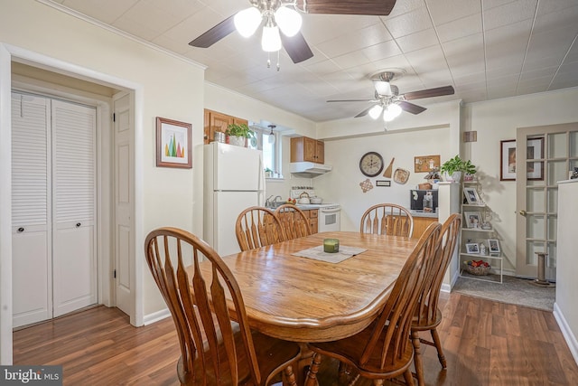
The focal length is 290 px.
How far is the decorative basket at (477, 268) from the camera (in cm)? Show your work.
Endpoints: (465, 267), (490, 267)
Real span ≈ 34.9 cm
Apparent span = 490 - 465 = 25 px
Depth = focal length * real span / apparent span = 290 * 34.9 / 25 = 404.8 cm
